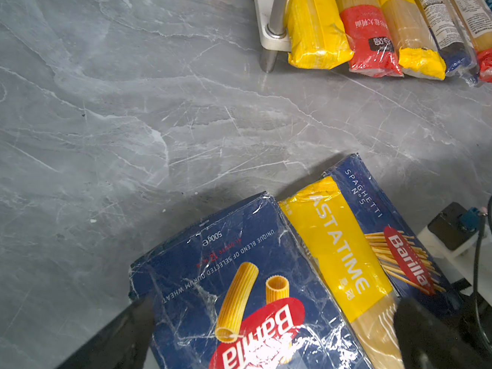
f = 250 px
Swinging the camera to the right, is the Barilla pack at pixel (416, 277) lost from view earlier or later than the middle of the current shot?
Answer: Later
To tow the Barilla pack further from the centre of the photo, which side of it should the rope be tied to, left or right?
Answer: Right
